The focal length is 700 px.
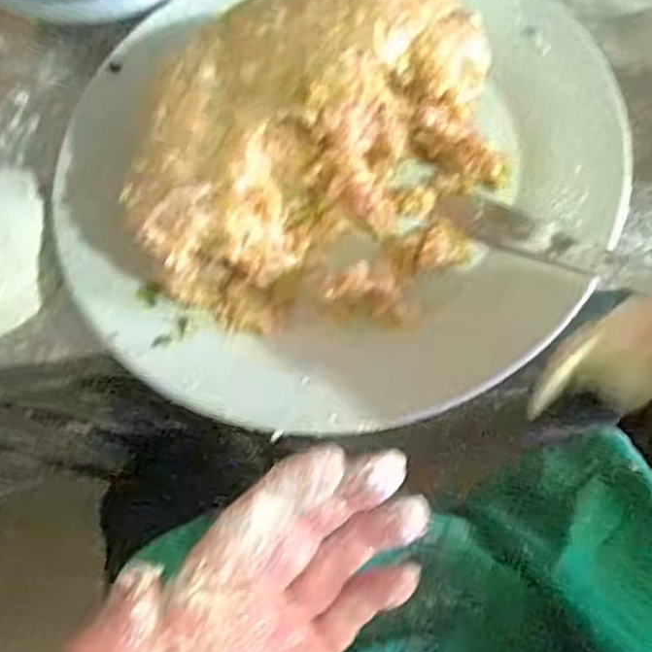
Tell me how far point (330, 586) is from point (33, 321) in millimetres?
209

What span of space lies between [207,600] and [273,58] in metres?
0.225

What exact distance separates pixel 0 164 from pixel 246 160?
0.179 m

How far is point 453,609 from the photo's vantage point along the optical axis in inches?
19.80

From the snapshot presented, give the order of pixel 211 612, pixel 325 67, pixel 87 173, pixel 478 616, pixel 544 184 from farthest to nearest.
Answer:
1. pixel 478 616
2. pixel 87 173
3. pixel 544 184
4. pixel 325 67
5. pixel 211 612

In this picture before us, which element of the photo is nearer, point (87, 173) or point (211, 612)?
point (211, 612)

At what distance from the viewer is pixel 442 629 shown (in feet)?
1.625

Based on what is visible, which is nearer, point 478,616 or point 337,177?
point 337,177

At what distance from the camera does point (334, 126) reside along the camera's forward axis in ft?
1.073

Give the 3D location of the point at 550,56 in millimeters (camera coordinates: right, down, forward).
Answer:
(125, -150, 364)

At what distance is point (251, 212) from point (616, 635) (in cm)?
36.0

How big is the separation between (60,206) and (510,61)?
25.0 cm

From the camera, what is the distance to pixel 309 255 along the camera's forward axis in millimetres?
363

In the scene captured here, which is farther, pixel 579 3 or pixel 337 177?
pixel 579 3

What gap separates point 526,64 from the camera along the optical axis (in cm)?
36.9

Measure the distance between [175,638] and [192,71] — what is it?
231 millimetres

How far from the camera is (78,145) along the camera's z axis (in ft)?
1.298

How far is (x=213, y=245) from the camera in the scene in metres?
0.334

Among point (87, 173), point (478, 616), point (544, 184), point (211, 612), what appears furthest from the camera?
point (478, 616)

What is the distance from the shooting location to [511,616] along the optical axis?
0.487 meters

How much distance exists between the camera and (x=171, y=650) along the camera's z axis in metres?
0.254

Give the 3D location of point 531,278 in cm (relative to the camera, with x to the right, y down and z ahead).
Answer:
(10.2, -2.4, 33.1)

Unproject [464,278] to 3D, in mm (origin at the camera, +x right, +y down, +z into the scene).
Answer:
(72, -25, 346)
